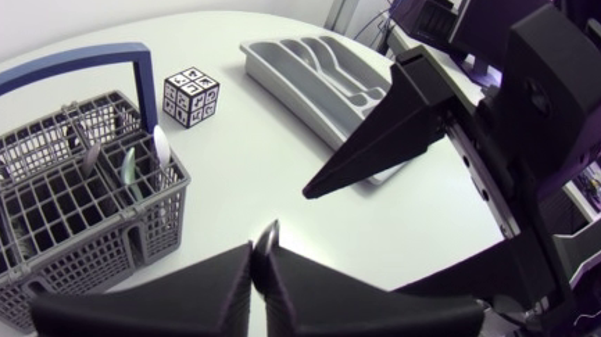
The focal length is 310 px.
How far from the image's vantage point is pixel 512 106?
0.356 feet

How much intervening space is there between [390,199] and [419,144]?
0.356m

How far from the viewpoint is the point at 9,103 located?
34.8 cm

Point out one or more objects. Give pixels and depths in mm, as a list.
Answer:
- drawer tray (333,68): 686 mm
- patterned cube (190,96): 410 mm
- grey basket (54,214): 185 mm

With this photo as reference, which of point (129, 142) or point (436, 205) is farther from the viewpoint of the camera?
point (436, 205)

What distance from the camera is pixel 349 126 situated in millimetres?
560

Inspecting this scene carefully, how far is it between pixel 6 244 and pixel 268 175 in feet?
1.109

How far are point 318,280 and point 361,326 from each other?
0.026 meters

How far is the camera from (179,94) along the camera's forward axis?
1.365 ft

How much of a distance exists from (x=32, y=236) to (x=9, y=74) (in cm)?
11.5

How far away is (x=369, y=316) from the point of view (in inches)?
1.63

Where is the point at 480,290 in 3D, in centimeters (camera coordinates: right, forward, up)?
(7.2, 10.2, -4.7)

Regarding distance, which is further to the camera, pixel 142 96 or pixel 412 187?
pixel 412 187

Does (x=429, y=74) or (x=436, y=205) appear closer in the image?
(x=429, y=74)

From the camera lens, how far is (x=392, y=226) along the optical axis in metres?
0.453

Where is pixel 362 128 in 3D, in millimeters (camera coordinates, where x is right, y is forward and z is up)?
(31, 152, 20)

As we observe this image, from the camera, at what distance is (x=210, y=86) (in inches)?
17.13

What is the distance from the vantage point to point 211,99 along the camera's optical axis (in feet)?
1.485
